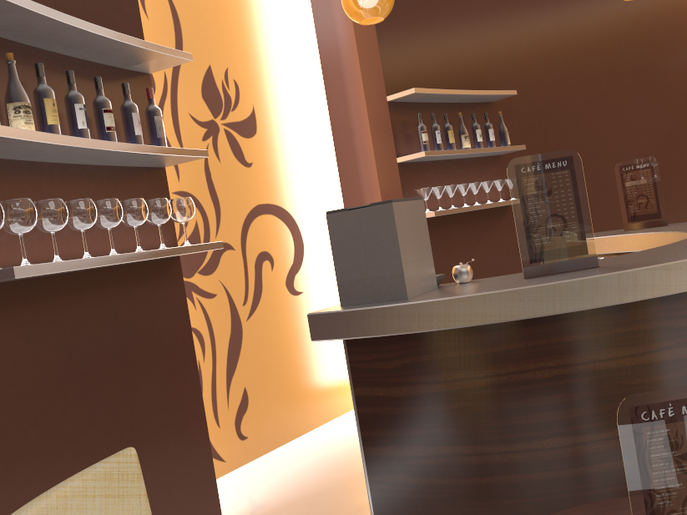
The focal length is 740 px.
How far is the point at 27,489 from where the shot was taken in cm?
244

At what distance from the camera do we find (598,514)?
1.58 meters

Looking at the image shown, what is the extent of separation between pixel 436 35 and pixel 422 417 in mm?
4025

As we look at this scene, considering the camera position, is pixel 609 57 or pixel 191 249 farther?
pixel 609 57

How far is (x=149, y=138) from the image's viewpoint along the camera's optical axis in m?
3.23

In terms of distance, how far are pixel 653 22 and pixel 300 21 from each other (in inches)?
142

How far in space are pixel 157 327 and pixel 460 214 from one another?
10.1ft

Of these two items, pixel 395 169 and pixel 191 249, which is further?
pixel 395 169

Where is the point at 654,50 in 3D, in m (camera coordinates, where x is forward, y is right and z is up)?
(7.12, 3.01, 2.00)

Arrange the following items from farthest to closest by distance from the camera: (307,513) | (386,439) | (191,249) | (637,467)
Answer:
(307,513)
(191,249)
(386,439)
(637,467)

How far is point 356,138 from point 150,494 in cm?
394

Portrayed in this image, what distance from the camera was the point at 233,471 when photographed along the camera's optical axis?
15.3ft

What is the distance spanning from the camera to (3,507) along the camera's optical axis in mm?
2325

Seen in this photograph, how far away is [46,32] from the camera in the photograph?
8.71 feet

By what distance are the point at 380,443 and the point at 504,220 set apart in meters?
3.87

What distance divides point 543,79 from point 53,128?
4906 mm

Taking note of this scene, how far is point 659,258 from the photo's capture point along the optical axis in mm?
2486

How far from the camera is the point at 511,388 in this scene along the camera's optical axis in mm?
2362

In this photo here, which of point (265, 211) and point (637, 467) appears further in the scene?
point (265, 211)

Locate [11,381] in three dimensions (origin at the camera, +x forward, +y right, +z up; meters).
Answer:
(2.44, -1.09, -0.40)

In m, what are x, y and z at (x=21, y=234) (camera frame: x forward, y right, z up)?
(2.40, -1.04, 0.07)

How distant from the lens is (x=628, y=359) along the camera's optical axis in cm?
234

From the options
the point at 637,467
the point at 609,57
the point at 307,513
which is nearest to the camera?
the point at 637,467
